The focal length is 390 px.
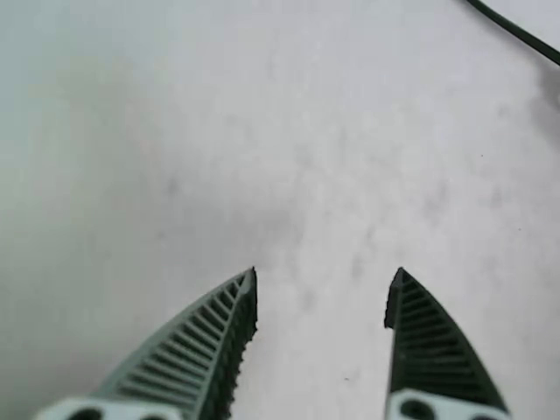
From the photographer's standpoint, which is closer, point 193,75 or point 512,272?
point 512,272

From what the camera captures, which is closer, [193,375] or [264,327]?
[193,375]

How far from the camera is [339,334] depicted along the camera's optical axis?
173mm

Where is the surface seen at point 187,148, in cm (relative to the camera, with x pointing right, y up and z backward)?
(-4.6, 3.0, -19.7)

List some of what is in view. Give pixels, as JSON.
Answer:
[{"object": "black cable", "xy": [516, 30]}]

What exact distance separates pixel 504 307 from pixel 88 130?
8.41 inches

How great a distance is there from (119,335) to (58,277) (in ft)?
0.14

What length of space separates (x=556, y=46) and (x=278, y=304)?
0.18m

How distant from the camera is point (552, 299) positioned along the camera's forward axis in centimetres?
16.9

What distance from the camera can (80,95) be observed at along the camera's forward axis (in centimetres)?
20.8

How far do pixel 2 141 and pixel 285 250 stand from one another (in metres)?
0.16

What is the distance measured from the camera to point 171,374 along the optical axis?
8.3 cm

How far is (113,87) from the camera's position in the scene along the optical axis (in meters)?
0.21

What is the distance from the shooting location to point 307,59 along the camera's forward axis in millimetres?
202

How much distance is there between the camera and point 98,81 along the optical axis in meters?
0.21

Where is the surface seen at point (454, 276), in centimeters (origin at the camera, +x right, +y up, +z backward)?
(7.6, -3.0, -17.4)

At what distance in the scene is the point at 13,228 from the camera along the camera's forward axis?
19.6 cm

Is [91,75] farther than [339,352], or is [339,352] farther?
[91,75]
